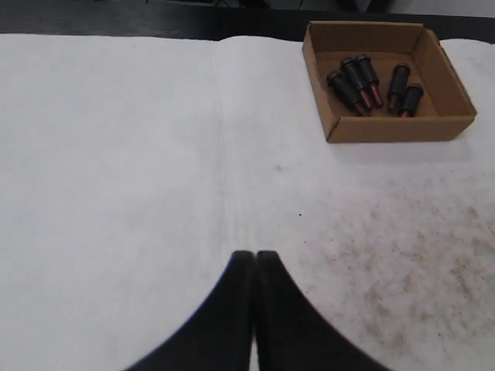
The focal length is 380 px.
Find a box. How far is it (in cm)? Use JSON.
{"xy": [444, 92], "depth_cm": 45.2}
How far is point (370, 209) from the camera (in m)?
0.375
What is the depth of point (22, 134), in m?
0.369
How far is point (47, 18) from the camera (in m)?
0.464
